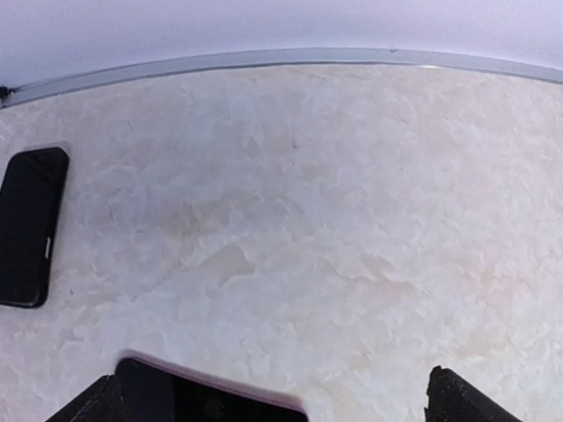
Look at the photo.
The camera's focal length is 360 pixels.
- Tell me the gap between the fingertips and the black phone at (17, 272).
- 27.7 cm
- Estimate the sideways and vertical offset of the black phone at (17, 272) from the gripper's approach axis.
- left by 22.2 cm, down by 6.8 cm
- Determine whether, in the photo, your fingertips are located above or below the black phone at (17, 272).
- below
